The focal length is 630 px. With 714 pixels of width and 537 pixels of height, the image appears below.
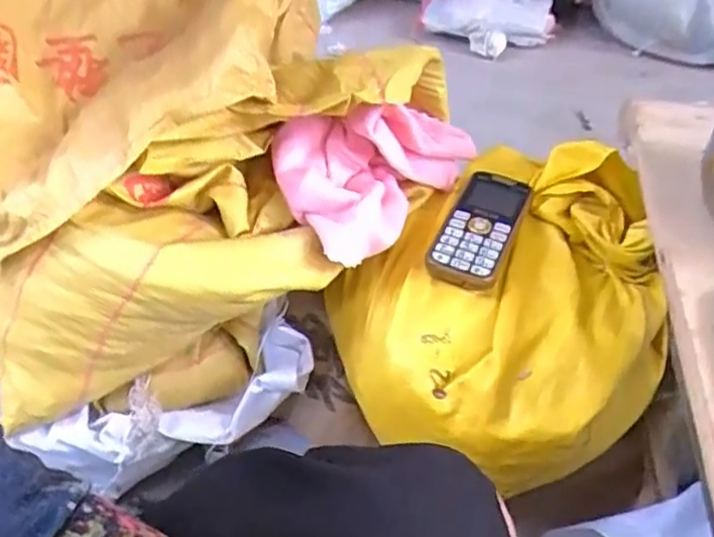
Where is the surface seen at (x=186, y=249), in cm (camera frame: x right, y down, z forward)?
(-12.9, -1.4, 47.8)

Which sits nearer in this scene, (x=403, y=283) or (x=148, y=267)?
(x=148, y=267)

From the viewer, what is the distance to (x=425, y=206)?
58.3 cm

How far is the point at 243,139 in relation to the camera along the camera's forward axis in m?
0.514

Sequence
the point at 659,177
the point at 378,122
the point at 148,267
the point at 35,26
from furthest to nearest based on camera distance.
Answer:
the point at 659,177, the point at 35,26, the point at 378,122, the point at 148,267

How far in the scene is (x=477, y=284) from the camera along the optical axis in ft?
1.656

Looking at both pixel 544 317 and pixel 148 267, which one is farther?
pixel 544 317

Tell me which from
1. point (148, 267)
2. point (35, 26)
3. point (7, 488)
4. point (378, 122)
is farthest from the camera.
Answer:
point (35, 26)

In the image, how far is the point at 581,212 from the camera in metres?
0.579

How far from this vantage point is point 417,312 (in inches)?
19.59

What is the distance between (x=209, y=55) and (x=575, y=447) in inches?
15.24

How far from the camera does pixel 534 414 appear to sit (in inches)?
18.02

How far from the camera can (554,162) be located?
1.994ft

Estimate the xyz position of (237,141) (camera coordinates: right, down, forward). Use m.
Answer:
(-0.097, -0.103, 0.516)

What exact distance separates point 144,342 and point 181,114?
187mm

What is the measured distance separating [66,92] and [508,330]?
0.427 metres

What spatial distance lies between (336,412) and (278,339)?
84 mm

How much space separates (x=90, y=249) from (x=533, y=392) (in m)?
0.344

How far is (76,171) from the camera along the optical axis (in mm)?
456

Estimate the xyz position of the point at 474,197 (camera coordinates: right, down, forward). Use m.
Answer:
(0.108, -0.065, 0.581)

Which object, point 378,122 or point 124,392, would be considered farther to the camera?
point 124,392

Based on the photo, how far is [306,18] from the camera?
71.7 cm

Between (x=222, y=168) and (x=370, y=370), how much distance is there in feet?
0.670
